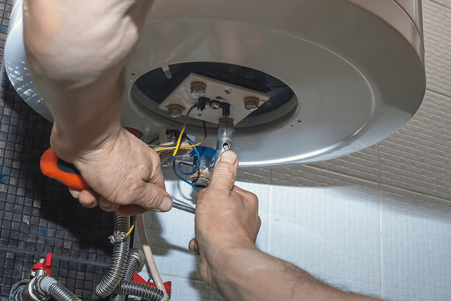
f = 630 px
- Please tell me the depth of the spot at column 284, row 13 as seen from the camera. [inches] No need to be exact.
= 23
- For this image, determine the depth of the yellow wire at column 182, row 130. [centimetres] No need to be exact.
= 77
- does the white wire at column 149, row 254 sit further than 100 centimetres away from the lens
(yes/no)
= no
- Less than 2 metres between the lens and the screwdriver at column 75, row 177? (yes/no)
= yes
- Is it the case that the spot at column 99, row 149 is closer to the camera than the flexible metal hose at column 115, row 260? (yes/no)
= yes
